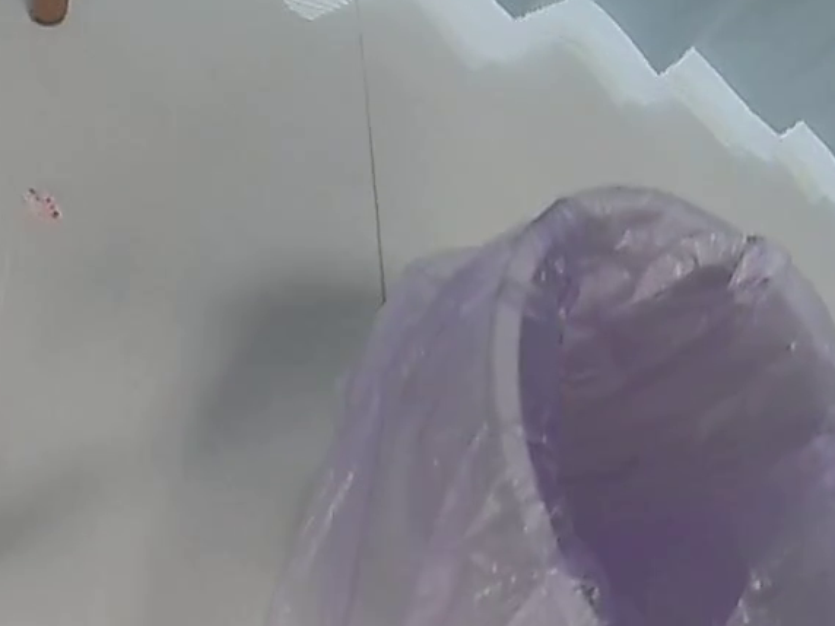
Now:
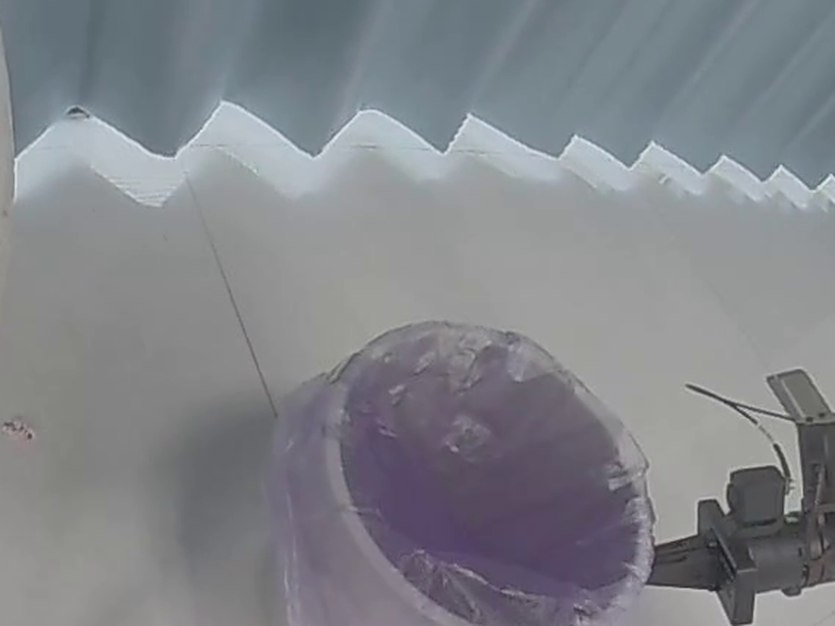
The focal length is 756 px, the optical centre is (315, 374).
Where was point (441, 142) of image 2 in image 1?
[657, 63]
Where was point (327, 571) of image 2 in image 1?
[431, 513]
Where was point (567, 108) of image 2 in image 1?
[803, 85]
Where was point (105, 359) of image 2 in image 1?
[187, 157]
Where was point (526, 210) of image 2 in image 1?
[727, 179]
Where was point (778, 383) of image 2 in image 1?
out of view
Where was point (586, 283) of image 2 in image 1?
hidden
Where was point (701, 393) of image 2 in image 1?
out of view
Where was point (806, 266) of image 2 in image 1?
out of view
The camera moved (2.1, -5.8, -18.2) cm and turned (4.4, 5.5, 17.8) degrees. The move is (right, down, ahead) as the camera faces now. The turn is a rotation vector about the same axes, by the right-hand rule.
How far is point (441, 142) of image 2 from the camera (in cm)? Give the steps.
Same point in image 1: (657, 63)
Lens distortion: too large to triangulate
Depth by eye: about 103.1 cm
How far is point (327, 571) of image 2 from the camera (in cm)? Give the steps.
Same point in image 1: (431, 513)
Lens distortion: small
With the camera's turn undone = (431, 513) rotated by (-4.4, -5.5, -17.8) degrees = (406, 540)
Parallax in x = 406 - 327 = 79 px
Pixels from centre = 406 - 315 = 91 px
Depth = (focal length * move right - pixels from centre * move ahead) / parallax = (756 * 2.1 - 91 * (-18.2)) / 79 = (1587.6 - (-1656.2)) / 79 = 3243.8 / 79 = 41.1 cm
